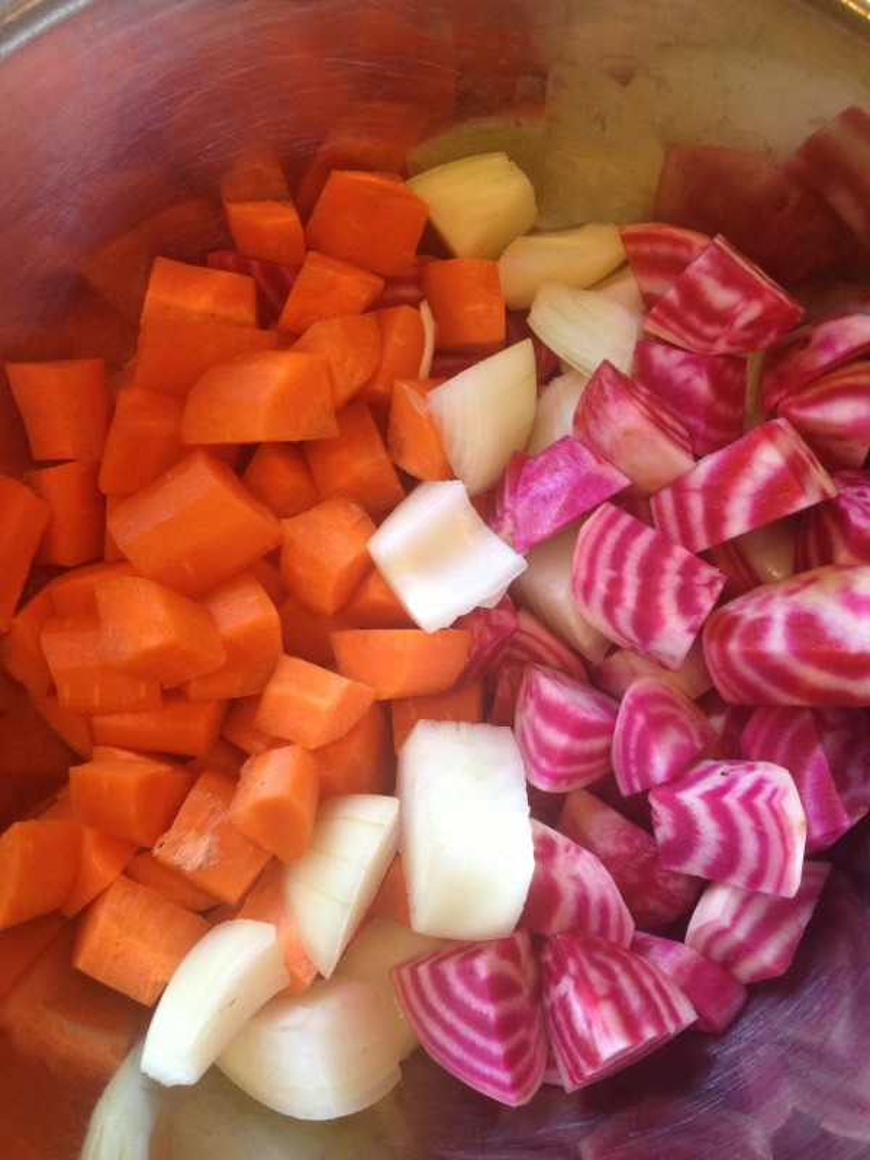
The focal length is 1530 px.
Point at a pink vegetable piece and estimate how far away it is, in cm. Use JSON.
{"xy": [480, 1014], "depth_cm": 24.4}
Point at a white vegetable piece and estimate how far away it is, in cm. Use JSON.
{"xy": [463, 828], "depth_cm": 25.0}
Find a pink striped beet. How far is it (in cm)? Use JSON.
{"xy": [743, 487], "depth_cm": 25.2}
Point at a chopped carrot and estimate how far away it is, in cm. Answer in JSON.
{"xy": [193, 525], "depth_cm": 25.3}
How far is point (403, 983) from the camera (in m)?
0.25
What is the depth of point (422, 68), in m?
0.26
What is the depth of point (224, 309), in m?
0.26
